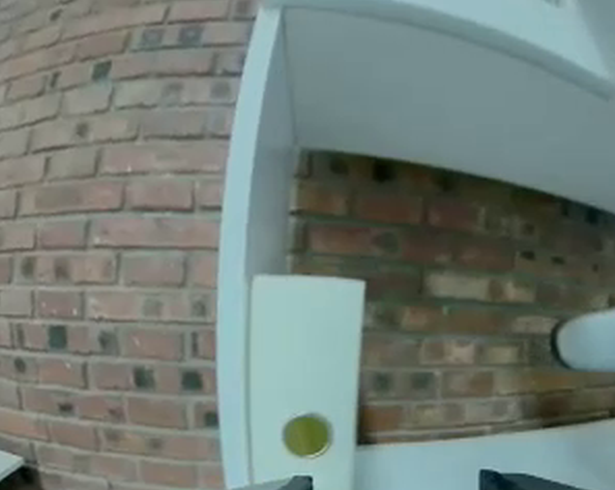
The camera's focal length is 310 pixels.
Find the depth of the point at (504, 437). (in mm)
Answer: 380
Point to any board.
Answer: (307, 395)
Compare the depth of the point at (520, 120) and the point at (96, 321). Which is farther?
Answer: point at (96, 321)
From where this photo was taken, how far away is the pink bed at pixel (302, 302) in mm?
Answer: No pink bed visible.
